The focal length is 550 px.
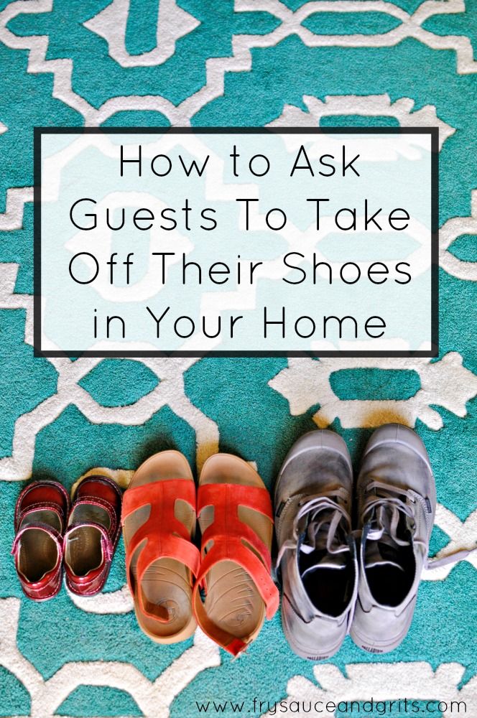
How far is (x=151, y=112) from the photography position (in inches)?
41.2

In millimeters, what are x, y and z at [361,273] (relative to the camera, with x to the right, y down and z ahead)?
(231, -160, 1039)

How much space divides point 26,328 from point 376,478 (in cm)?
70

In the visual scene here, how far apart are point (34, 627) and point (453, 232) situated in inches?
41.1

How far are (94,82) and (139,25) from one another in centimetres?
14

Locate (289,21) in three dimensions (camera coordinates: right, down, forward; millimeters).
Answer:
(97, -639, 1049)

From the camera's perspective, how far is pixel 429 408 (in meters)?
1.02

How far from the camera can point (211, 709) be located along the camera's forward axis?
3.16 ft

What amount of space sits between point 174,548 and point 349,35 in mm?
986

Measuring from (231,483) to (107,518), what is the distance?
0.76ft

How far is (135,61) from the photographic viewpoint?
105 centimetres

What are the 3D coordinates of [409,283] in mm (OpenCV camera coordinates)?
(319, -140, 1035)

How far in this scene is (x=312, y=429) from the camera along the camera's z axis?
1023 millimetres

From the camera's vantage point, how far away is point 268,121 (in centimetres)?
104

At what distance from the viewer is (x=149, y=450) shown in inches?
40.2

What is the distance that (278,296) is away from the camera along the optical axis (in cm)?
104

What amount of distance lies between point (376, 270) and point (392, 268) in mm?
30

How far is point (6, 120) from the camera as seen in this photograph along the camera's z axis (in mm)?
1053
